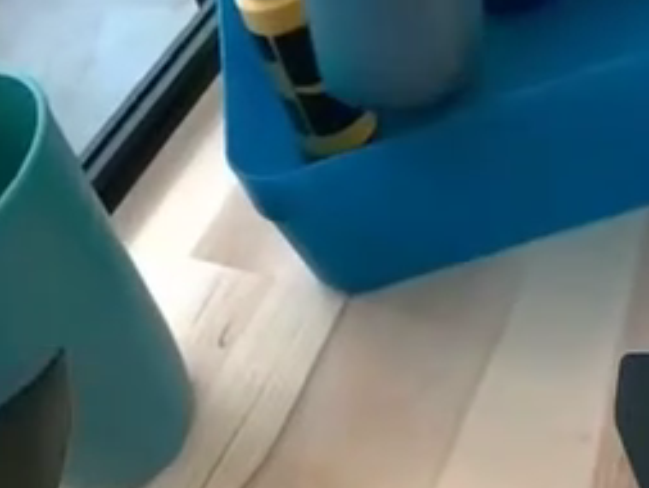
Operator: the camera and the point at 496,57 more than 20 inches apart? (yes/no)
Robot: no
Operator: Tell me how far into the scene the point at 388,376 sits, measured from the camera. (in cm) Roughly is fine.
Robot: Around 27 centimeters.
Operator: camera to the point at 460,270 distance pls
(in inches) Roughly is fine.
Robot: I'd estimate 11 inches.
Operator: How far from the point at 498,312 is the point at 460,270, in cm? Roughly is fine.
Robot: Around 2 centimeters.
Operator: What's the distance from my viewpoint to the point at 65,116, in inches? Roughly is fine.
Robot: Looks like 80 inches.
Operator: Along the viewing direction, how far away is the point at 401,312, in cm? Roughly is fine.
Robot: The depth is 28 centimeters.
